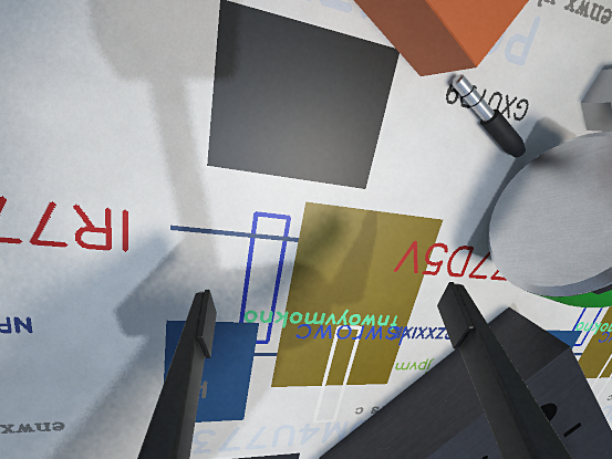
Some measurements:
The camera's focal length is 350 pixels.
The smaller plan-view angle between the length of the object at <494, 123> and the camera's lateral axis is 37 degrees.
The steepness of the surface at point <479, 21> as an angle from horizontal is 0 degrees.
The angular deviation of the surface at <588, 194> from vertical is 0 degrees.
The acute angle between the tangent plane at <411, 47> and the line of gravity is 0 degrees.
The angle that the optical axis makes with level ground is 67 degrees.
